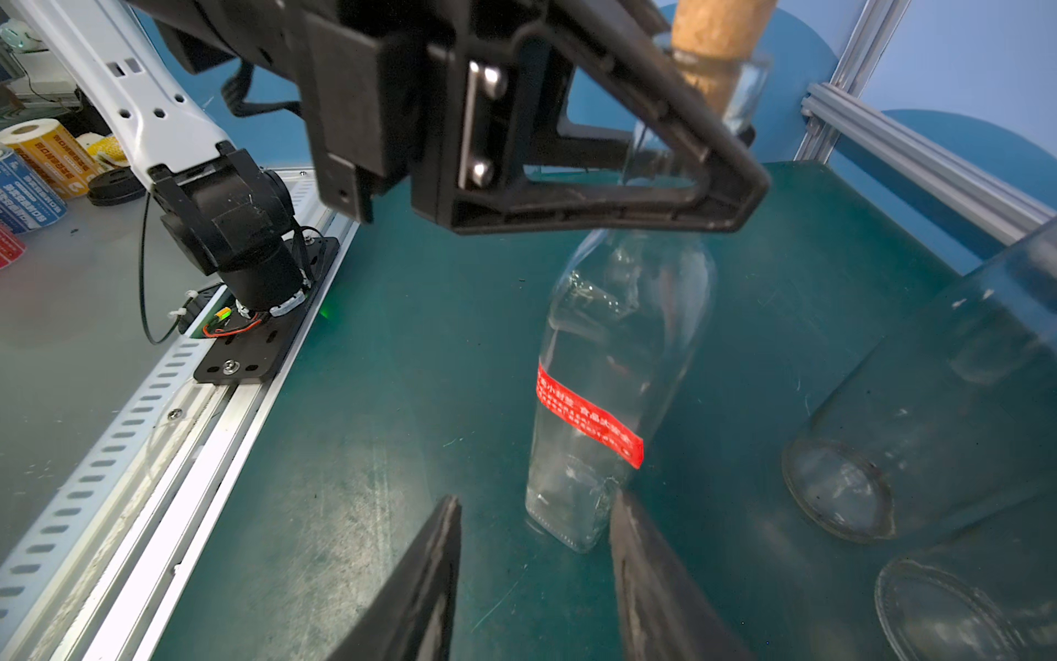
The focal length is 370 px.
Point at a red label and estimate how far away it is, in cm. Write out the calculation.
Location: (567, 405)
Endpoints: (537, 382), (643, 457)
Apparent size = sqrt((643 - 537)^2 + (457 - 382)^2) = 130 px
Real size: about 5.2 cm
Distance = focal length * real size / apparent size = 370 * 5.2 / 130 = 14.8 cm
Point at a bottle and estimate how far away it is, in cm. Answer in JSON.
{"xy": [636, 283], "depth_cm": 11.6}
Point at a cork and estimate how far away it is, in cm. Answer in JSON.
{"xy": [717, 28], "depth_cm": 8.2}
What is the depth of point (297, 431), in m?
0.315
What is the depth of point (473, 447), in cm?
30.3
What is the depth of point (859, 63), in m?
0.523
